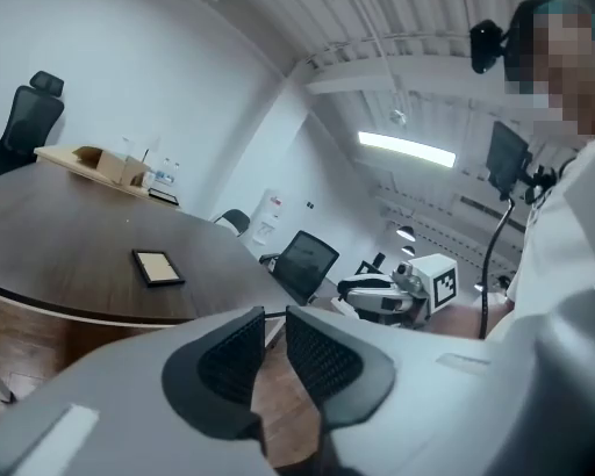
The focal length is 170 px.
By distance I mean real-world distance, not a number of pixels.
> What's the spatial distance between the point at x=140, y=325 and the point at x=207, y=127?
182.5 centimetres
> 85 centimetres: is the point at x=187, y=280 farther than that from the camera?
no
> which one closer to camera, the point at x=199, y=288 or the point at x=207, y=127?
the point at x=199, y=288
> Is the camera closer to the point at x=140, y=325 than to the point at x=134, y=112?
yes
